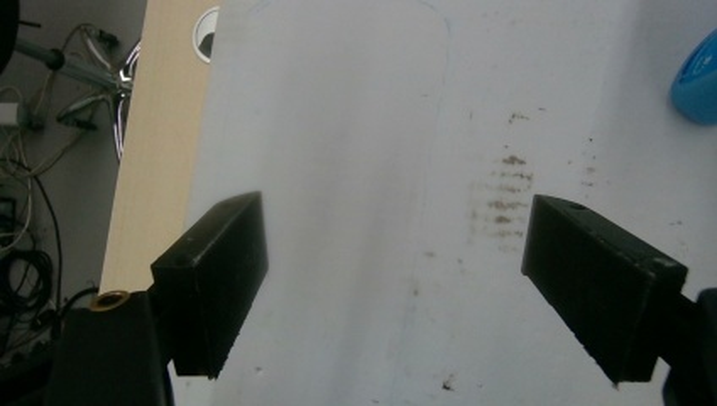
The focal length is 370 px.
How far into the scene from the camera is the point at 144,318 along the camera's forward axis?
0.211 ft

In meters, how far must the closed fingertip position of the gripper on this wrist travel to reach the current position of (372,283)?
0.188

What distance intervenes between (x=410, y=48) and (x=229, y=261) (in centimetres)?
25.9

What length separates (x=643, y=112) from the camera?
0.859ft

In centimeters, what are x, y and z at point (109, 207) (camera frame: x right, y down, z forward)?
(-75.4, 1.1, 110.0)

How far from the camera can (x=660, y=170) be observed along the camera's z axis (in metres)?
0.259

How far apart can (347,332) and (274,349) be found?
6.5 cm

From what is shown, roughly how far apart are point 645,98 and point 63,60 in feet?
3.582

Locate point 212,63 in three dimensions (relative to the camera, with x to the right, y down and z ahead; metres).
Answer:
(-0.130, -0.124, 0.323)

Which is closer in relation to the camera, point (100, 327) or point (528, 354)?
point (100, 327)

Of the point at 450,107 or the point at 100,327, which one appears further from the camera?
the point at 450,107

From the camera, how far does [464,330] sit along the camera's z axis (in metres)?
0.279

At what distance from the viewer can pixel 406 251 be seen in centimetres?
28.8

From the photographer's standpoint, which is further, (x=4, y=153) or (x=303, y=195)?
(x=4, y=153)

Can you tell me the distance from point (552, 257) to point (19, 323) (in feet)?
4.989

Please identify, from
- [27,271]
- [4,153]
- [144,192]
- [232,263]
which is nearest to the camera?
[232,263]

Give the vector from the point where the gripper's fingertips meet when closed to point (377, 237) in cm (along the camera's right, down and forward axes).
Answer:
(0.6, 2.0, 17.9)

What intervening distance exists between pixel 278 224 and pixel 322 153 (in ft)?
0.229

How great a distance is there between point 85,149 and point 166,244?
3.415ft

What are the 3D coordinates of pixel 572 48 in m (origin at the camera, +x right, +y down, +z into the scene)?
(0.159, -0.116, 0.271)

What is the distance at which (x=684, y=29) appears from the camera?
259 millimetres

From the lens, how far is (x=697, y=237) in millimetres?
254

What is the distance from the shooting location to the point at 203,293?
7.3 cm

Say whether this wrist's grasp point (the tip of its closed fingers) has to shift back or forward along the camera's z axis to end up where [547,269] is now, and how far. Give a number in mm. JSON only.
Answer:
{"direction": "back", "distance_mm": 22}

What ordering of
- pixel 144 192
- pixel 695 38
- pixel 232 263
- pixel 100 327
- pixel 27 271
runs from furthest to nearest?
1. pixel 27 271
2. pixel 144 192
3. pixel 695 38
4. pixel 232 263
5. pixel 100 327

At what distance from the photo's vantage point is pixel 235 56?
1.046 ft

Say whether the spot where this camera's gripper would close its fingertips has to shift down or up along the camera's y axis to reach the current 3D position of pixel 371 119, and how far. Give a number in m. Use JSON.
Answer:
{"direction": "up", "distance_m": 0.075}
